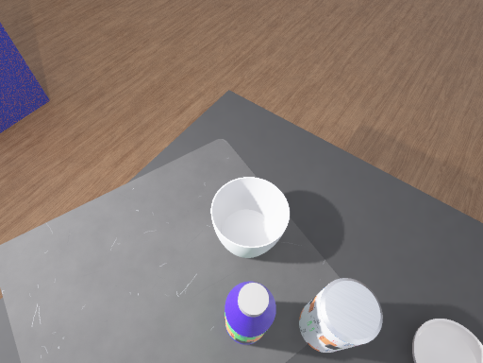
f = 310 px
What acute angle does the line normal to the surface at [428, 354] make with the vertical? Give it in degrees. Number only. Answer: 0
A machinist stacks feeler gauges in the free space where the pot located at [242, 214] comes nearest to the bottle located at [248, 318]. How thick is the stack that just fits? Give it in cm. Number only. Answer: 4.8
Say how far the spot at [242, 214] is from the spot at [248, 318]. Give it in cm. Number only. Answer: 21.5
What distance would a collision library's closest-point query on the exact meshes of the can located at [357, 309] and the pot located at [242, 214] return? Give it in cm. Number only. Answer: 8.2
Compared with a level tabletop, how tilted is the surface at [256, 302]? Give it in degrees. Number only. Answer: 0
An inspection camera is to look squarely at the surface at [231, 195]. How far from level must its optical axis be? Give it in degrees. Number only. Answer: 8
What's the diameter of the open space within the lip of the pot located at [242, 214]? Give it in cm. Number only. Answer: 10.6
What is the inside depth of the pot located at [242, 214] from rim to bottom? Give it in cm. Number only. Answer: 7.7
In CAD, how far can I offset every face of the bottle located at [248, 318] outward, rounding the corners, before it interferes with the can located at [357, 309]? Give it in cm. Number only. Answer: 4.4
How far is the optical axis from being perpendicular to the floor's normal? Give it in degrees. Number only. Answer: 58
